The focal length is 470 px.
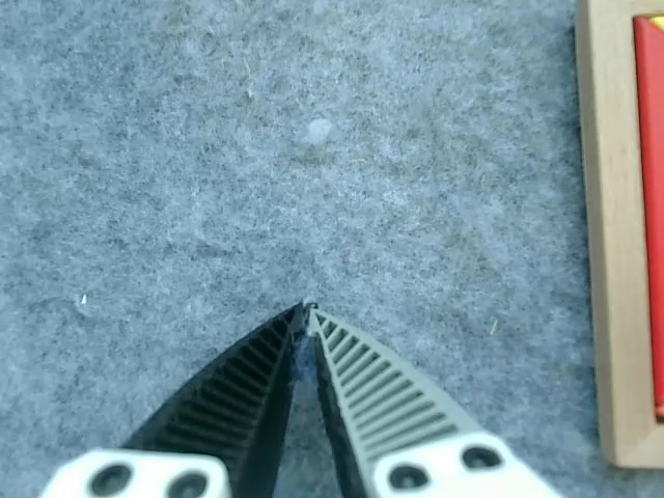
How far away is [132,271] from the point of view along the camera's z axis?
0.142 m

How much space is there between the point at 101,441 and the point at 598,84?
0.170 metres

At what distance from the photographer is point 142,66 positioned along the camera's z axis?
0.145 meters

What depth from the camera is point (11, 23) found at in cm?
15.2

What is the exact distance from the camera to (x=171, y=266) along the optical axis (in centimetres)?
14.1

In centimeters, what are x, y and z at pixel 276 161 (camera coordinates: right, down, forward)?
(-1.6, -2.6, 13.7)

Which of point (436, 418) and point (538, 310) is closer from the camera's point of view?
point (436, 418)

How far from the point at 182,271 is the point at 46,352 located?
0.051 meters

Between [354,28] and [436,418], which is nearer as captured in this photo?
[436,418]

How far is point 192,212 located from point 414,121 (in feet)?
0.230

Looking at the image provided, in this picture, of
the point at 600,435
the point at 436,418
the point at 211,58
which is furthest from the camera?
the point at 211,58

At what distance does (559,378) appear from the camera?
0.409 feet

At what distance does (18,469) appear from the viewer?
14.5 centimetres

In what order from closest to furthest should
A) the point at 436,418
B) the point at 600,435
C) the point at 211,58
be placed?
1. the point at 436,418
2. the point at 600,435
3. the point at 211,58

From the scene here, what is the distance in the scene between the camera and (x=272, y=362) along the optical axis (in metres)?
0.109

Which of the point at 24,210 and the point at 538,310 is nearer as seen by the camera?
the point at 538,310

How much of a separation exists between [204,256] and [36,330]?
5.9cm

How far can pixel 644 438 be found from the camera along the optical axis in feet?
0.370

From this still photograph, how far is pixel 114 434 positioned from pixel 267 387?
0.233ft

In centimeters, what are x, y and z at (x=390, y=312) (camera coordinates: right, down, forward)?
(1.7, 1.8, 13.2)

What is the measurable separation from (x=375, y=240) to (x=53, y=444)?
116mm

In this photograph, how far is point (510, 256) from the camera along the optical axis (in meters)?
0.128

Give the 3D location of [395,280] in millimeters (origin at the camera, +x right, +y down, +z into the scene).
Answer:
(18, 9, 132)
